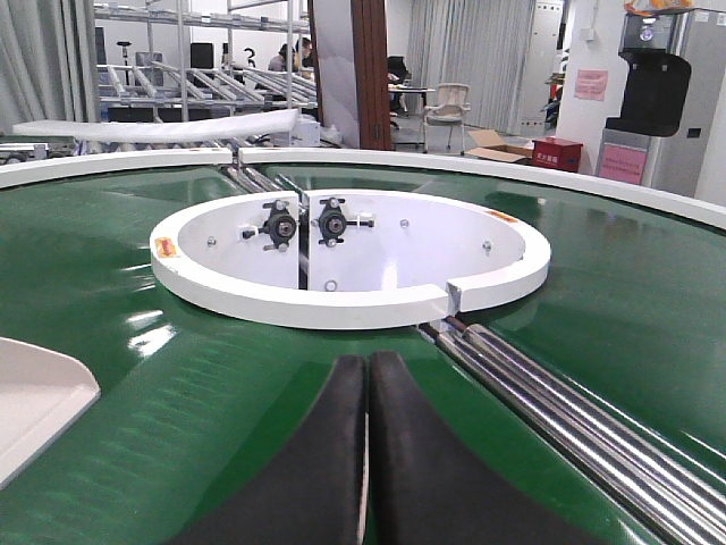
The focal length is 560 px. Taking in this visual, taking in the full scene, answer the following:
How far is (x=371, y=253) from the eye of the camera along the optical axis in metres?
1.210

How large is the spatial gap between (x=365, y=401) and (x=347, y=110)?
7.233ft

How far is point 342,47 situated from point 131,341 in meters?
1.760

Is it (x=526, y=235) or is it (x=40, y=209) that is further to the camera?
(x=40, y=209)

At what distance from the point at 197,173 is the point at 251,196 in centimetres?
44.5

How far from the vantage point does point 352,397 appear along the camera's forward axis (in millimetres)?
99

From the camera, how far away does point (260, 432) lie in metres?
0.492

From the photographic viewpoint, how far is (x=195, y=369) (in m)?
0.578

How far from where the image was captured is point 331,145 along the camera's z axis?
7.507ft

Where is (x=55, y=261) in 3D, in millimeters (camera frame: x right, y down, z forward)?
(-459, 11, 838)

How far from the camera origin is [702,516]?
42.7cm

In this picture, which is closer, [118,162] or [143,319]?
[143,319]

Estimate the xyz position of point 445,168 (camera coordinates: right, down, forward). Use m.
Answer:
(0.243, -0.258, 1.682)

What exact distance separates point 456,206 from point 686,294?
1.453 ft

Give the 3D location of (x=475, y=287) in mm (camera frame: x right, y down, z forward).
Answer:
(143, 43, 720)

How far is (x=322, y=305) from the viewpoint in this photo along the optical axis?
65.4 cm

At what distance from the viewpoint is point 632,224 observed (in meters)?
1.220

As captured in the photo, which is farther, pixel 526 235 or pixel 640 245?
pixel 640 245

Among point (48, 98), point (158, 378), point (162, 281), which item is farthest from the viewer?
point (48, 98)

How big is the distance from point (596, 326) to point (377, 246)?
55.9 centimetres

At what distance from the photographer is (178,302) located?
722mm

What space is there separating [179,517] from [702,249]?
104.5 centimetres

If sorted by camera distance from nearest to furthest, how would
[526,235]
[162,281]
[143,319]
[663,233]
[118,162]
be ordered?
[143,319] < [162,281] < [526,235] < [663,233] < [118,162]
